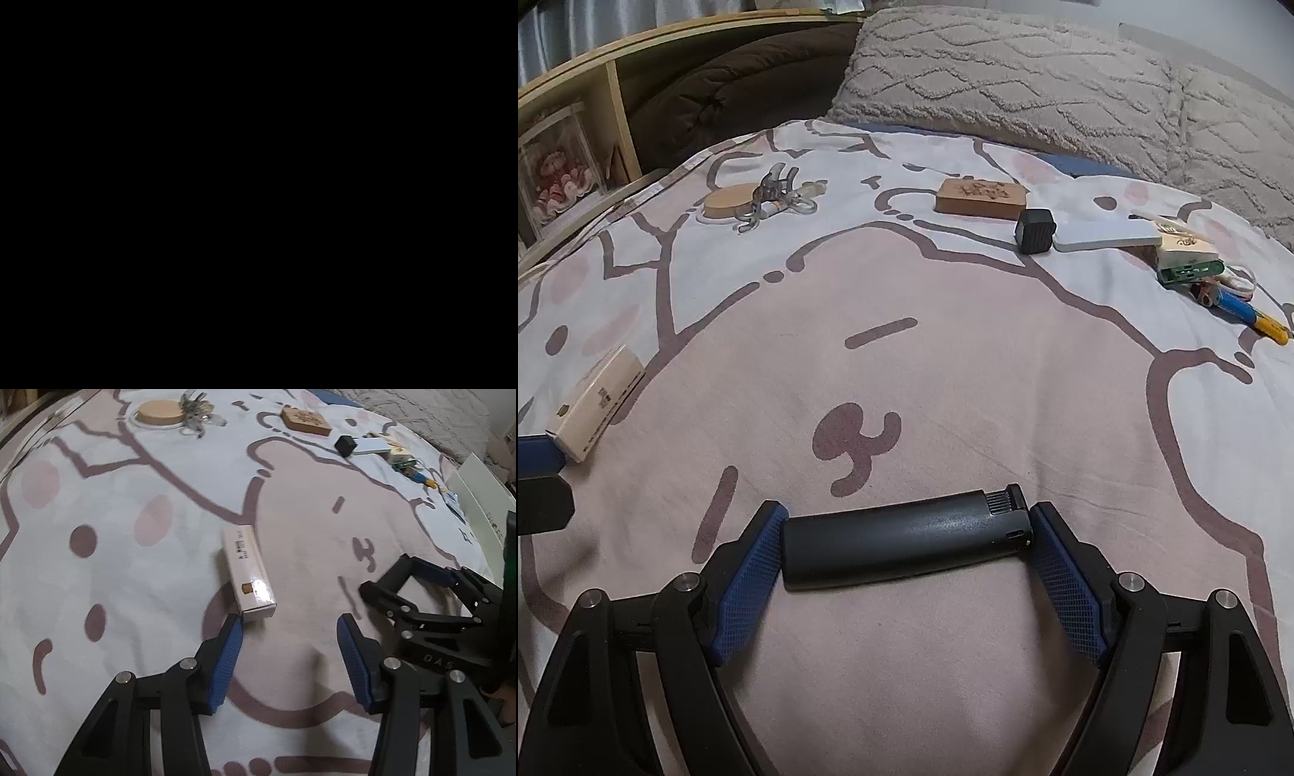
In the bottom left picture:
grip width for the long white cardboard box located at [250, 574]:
20 mm
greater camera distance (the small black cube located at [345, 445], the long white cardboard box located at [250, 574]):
the small black cube
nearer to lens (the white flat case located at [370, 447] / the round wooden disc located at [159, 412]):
the round wooden disc
